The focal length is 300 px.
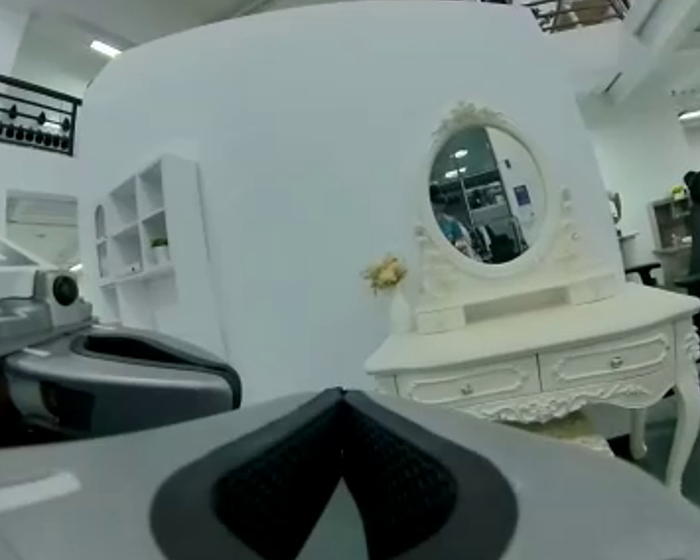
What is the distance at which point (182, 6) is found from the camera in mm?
3226

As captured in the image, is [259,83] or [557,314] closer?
[557,314]

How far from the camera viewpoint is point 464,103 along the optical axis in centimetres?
101.3

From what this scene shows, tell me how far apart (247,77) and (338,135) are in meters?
0.748

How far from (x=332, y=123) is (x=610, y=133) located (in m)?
3.705

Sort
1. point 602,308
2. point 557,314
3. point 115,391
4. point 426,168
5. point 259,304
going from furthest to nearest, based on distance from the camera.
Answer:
point 259,304, point 426,168, point 557,314, point 602,308, point 115,391

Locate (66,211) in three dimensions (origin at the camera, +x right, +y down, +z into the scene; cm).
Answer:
(-310.1, -66.0, 245.7)

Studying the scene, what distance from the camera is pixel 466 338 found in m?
0.915

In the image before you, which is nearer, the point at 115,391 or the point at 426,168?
the point at 115,391

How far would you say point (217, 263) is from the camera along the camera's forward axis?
5.260 ft

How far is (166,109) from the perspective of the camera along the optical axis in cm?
170.8

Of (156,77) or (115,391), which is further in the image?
(156,77)

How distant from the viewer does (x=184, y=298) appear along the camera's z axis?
1.461 metres

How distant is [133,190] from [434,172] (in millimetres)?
1737

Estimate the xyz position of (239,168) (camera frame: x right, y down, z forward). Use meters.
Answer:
(-0.604, -0.600, 1.498)

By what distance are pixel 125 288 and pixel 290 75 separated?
163.2cm

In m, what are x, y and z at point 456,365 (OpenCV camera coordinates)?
(0.286, 0.235, 0.782)

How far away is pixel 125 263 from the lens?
162.6 cm

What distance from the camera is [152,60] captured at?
1791 mm

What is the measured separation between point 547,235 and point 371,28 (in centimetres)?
123.3

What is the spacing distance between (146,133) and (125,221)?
76.7cm

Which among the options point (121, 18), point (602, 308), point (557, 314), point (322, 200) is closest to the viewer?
point (602, 308)

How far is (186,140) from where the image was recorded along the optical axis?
64.51 inches
